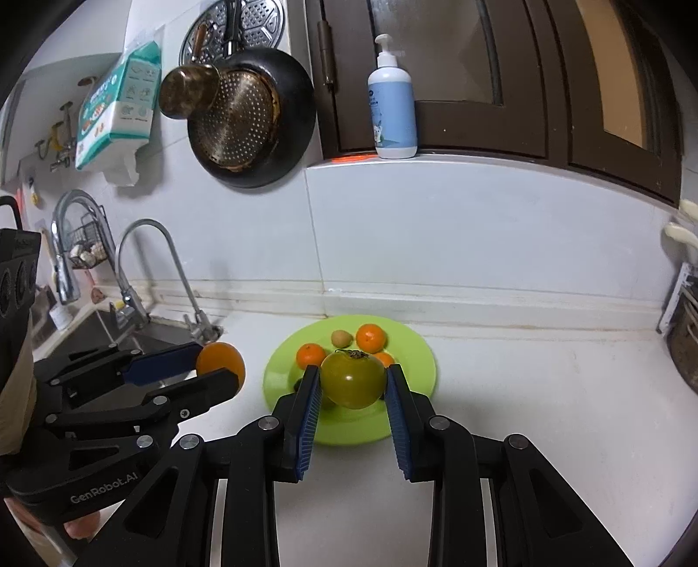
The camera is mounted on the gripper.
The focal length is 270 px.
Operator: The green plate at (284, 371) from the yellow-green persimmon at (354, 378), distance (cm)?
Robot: 26.1 cm
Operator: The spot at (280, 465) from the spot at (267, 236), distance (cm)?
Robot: 40.8 cm
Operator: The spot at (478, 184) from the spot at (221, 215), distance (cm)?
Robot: 41.3 cm
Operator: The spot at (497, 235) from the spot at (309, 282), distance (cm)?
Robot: 30.8 cm
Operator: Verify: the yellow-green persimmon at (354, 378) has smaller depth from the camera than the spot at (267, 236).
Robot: yes
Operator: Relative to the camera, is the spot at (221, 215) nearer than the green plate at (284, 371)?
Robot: no
